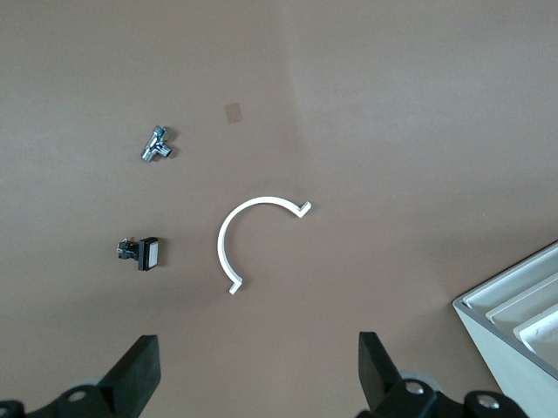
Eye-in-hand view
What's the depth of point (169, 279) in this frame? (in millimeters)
It's roughly 574 millimeters from the lens.
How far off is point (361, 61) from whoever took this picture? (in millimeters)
Point (361, 61) sits about 536 millimeters away.
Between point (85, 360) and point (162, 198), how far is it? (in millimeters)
It comes to 321 millimeters.
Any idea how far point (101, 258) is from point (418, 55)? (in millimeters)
About 619 millimeters apart.
